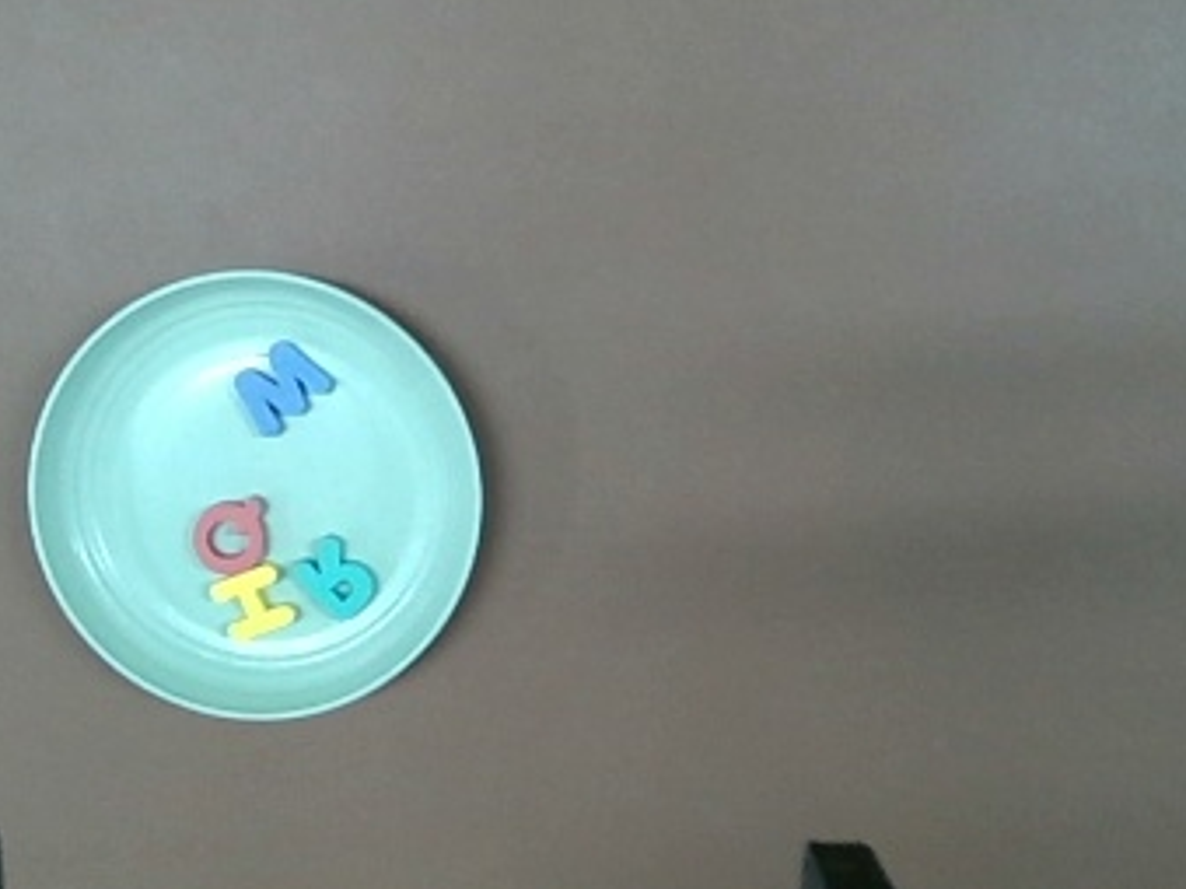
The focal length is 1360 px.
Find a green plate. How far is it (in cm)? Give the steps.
Location: (236, 390)
Opposite edges: (29, 497), (481, 497)
Size in pixels = 481 - 29 = 452 px
True size ≈ 19.8 cm
Depth = focal length × true size / size in pixels = 1360 × 19.8 / 452 = 59.6 cm
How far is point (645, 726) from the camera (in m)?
0.626
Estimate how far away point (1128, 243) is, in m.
0.597
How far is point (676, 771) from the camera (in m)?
0.628
